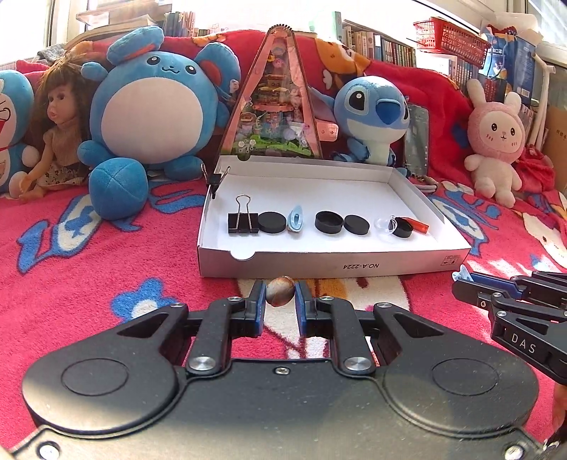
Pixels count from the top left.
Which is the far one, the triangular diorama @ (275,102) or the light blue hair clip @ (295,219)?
the triangular diorama

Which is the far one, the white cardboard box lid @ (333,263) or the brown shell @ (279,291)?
the white cardboard box lid

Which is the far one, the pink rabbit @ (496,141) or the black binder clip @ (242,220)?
the pink rabbit

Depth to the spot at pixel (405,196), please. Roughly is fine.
40 cm

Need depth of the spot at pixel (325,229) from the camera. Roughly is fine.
30 cm

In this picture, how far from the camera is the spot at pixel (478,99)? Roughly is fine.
48 cm

